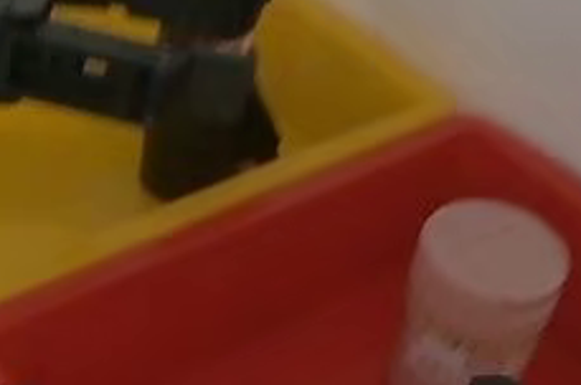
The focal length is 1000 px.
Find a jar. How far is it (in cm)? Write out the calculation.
Position in the image: (493, 267)
Opposite edges: (410, 304), (538, 336)
Size in the image = √((538 - 410)² + (336 - 304)²) = 132 px
Actual size ≈ 4.3 cm
Depth = focal length · actual size / size in the image = 1000 · 4.3 / 132 = 32.6 cm
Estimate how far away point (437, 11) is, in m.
0.433
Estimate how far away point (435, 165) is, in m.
0.408
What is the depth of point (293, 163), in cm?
38.1
